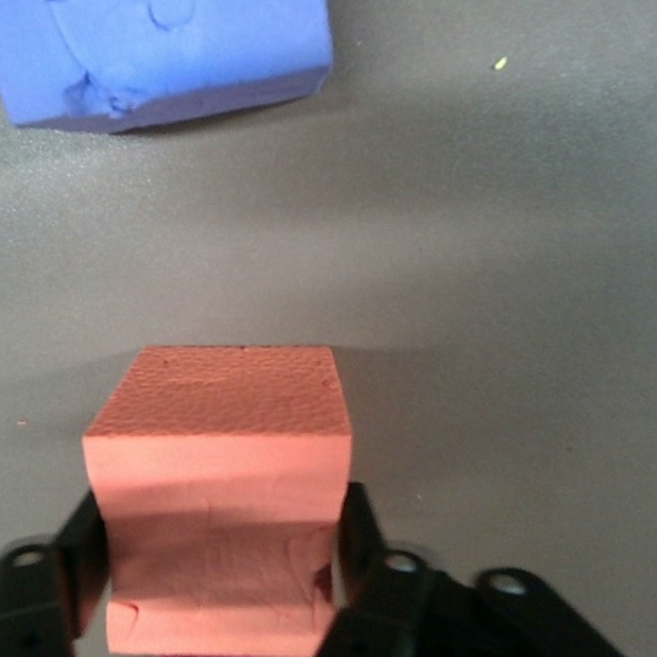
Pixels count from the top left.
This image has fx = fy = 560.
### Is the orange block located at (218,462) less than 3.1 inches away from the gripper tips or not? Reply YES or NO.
YES.

